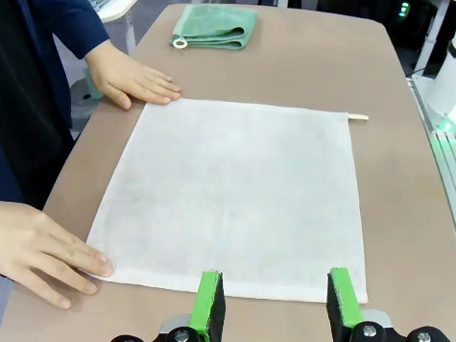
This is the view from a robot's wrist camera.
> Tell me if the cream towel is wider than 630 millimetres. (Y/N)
N
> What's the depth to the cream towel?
Its depth is about 476 millimetres.
